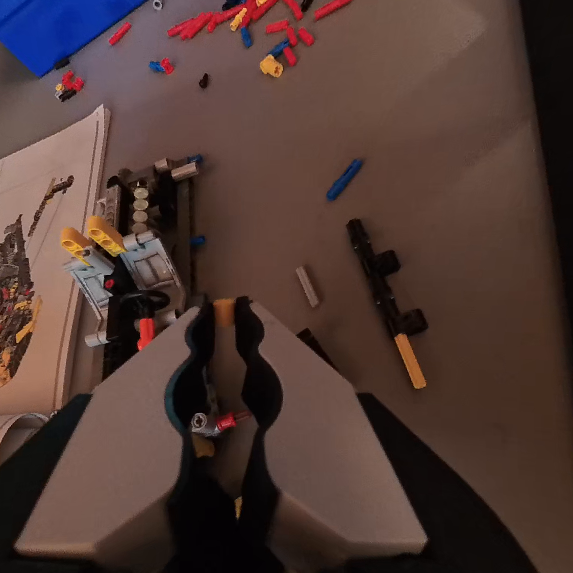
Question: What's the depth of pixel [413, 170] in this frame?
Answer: 8.8 inches

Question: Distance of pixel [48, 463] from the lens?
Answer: 2.7 inches

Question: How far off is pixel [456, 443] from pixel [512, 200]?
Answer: 4.2 inches

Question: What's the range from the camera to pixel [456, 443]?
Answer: 6.2 inches

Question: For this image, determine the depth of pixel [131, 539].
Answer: 2.2 inches

